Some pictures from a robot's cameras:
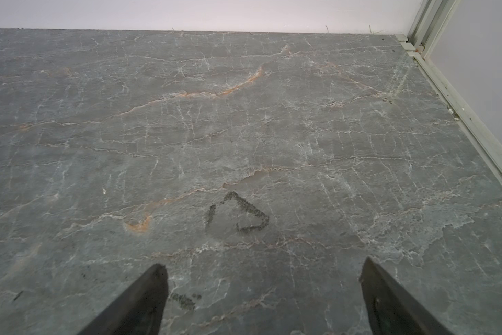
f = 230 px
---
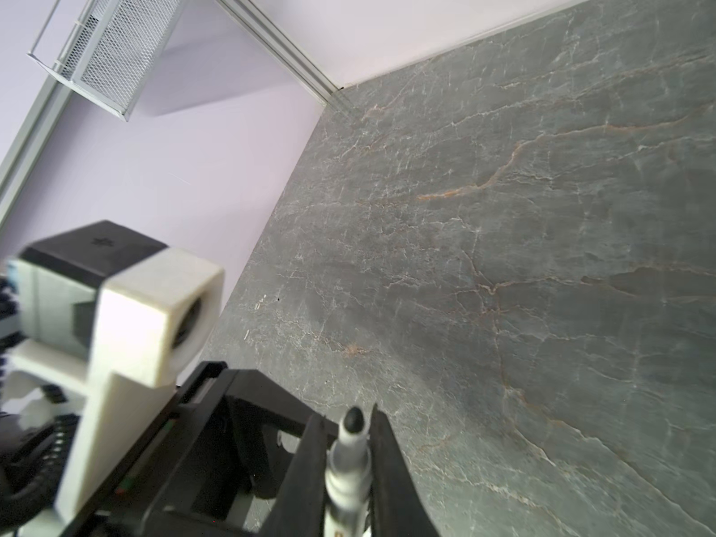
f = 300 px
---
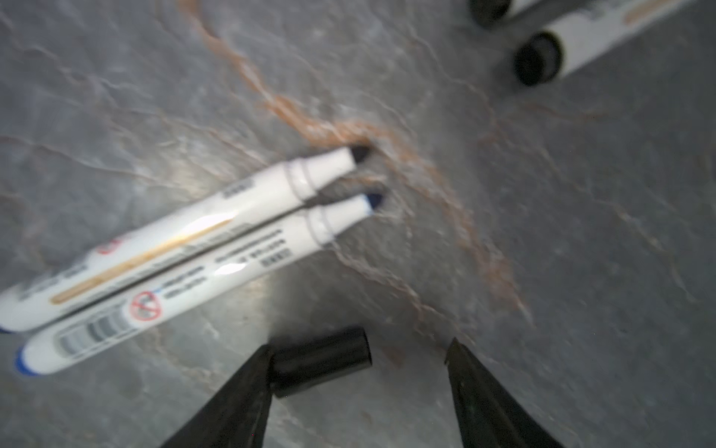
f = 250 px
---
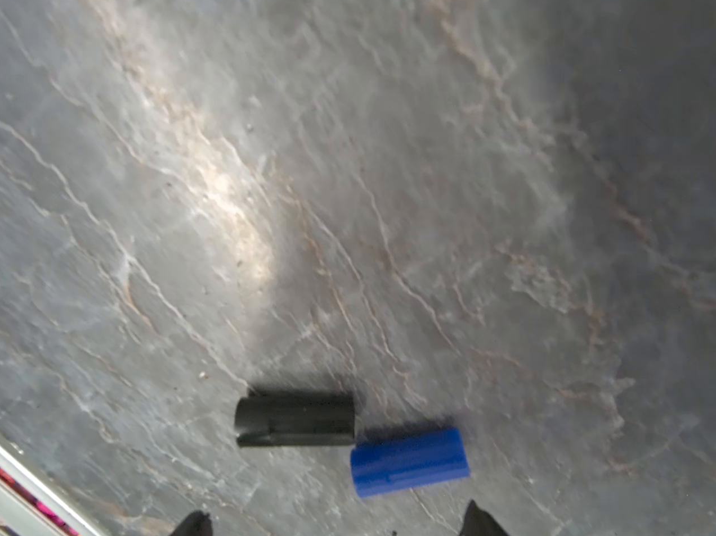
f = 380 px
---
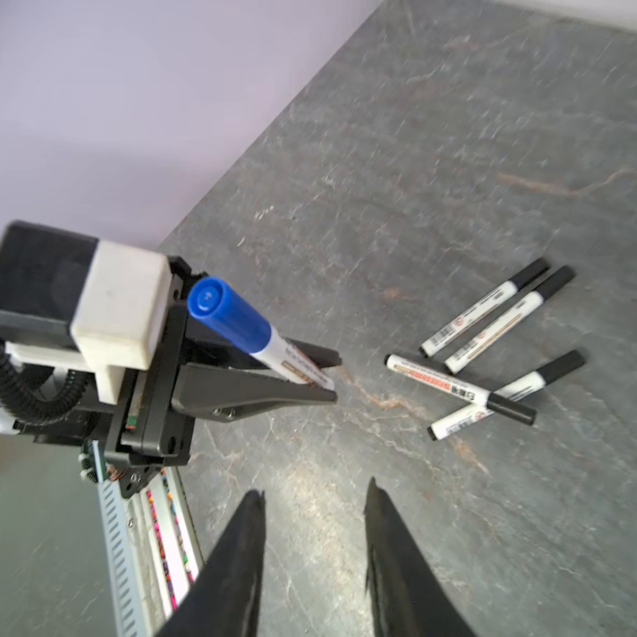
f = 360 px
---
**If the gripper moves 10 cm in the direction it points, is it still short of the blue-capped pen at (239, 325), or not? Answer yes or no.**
no

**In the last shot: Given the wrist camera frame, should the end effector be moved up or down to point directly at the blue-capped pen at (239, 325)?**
up

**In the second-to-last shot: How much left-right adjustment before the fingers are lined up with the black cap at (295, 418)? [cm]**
1.1 to the left

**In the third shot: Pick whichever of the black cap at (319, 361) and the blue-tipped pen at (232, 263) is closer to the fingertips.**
black cap

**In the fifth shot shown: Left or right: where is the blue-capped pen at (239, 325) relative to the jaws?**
left

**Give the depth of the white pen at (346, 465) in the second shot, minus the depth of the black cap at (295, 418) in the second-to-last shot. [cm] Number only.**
-3.6

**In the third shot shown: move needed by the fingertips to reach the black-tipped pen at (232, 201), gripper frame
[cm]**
3.6 to the left, 5.8 up, 0.5 forward

